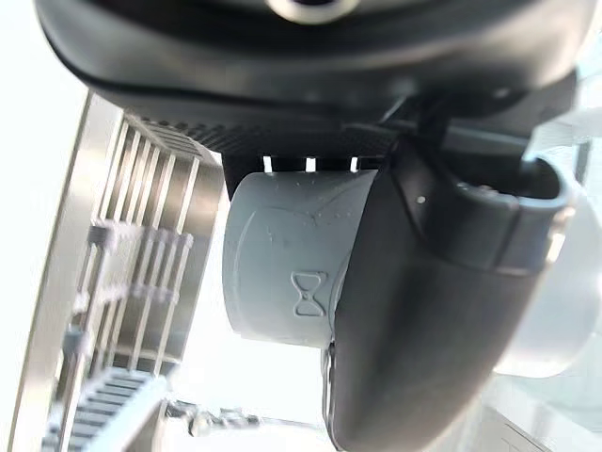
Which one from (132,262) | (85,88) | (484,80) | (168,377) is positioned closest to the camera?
(484,80)

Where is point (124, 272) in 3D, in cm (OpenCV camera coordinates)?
(-25.3, 4.2, 37.1)

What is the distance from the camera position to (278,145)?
7.6 centimetres

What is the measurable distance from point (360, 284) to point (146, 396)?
43.7 cm

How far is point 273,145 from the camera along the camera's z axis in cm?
7.6

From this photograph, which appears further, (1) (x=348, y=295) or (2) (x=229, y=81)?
(1) (x=348, y=295)

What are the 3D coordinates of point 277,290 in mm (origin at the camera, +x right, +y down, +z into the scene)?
(-11, 15, 84)

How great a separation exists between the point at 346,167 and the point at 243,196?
0.04 metres

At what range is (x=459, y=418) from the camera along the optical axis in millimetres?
62

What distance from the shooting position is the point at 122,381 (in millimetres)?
373

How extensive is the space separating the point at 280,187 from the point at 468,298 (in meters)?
0.06

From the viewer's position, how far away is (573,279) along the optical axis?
7.2 cm

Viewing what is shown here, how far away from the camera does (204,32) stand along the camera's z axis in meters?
0.04

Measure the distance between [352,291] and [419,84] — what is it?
0.145 ft

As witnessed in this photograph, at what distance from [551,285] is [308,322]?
64 mm

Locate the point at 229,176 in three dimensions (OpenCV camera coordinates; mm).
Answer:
(-32, -24, 106)

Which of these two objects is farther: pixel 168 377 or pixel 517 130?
pixel 168 377

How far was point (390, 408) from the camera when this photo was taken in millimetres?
62

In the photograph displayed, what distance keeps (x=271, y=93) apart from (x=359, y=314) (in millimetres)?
48

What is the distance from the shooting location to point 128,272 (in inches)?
15.07

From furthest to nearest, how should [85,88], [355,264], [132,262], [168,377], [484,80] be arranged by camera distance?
[168,377] → [132,262] → [85,88] → [355,264] → [484,80]

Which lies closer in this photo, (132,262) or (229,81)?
(229,81)

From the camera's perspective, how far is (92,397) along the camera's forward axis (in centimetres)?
32.4
